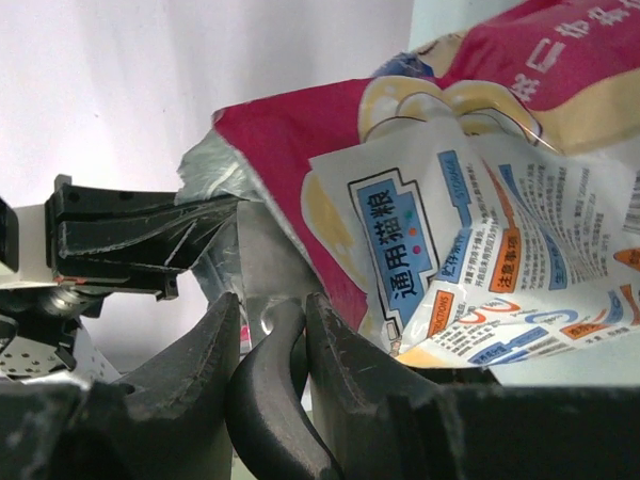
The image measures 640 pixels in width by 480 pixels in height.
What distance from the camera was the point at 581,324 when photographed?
0.269 metres

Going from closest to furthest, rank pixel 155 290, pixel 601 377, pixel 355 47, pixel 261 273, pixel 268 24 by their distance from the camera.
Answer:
pixel 261 273 < pixel 155 290 < pixel 601 377 < pixel 268 24 < pixel 355 47

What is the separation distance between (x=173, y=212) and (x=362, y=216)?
13.8 centimetres

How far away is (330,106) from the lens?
21.7cm

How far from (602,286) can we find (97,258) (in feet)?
0.979

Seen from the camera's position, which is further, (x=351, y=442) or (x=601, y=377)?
(x=601, y=377)

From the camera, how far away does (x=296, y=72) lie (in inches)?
26.73

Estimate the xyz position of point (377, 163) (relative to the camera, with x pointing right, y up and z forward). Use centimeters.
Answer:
(2.6, 3.5, 21.5)

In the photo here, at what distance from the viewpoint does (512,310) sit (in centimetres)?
24.5

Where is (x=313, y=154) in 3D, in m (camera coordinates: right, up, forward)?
(-0.004, 0.039, 0.207)

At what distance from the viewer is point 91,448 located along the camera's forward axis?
3.8 centimetres

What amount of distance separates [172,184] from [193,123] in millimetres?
107

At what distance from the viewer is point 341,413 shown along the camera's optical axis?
0.226 feet

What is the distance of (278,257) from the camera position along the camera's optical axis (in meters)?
0.171

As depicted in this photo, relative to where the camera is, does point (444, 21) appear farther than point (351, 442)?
Yes

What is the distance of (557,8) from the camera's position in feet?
0.864

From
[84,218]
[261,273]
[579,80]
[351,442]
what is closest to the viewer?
[351,442]

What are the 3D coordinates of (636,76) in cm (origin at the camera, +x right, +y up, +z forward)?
(14.5, 7.6, 22.5)

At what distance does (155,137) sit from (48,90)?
156 mm

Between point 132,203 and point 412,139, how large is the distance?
188 mm

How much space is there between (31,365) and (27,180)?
396 millimetres

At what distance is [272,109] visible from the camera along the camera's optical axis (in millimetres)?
205

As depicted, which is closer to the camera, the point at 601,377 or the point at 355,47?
the point at 601,377
